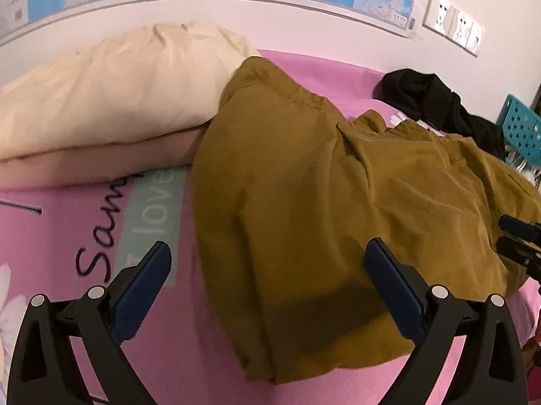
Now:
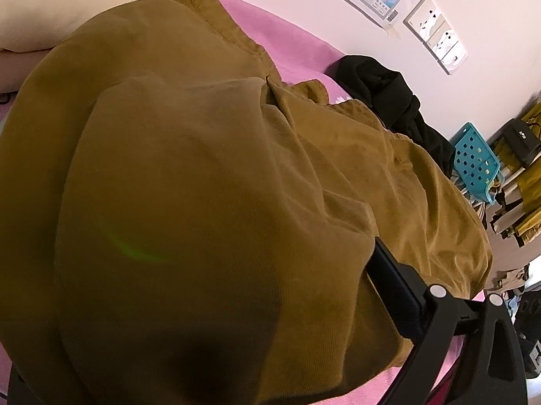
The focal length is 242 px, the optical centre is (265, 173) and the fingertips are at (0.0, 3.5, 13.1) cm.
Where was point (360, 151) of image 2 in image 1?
[423, 164]
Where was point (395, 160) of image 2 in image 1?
[451, 161]
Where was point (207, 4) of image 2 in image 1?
[271, 75]
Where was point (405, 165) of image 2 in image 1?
[460, 162]
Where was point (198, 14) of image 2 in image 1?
[267, 87]
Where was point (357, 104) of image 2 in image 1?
[409, 123]
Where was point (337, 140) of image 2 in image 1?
[403, 162]
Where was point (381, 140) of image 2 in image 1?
[435, 150]
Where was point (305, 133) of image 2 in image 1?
[380, 170]
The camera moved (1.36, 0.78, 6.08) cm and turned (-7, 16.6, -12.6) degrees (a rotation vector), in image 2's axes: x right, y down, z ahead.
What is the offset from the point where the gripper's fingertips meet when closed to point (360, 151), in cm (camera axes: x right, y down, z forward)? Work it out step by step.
Match in image 1: (423, 164)
Lens distortion: too large to triangulate
Depth ≈ 17.6 cm
Right of the camera ≈ 7.4 cm
Down from the camera ≈ -1.7 cm
From the fingertips = (right, down, depth) - fingertips = (7.4, -1.7, 17.6) - (0.0, 3.5, 13.1) = (7.4, -5.2, 4.5) cm
If I closed now, would that point be between the fingertips? no
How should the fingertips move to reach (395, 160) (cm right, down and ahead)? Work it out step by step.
Match in image 1: (451, 161)
Lens distortion: too large to triangulate
Depth ≈ 23.0 cm
Right of the camera ≈ 13.9 cm
Down from the camera ≈ -1.4 cm
From the fingertips = (right, down, depth) - fingertips = (13.9, -1.4, 23.0) - (0.0, 3.5, 13.1) = (13.9, -4.9, 9.9) cm
If I closed now, would that point be between the fingertips? no
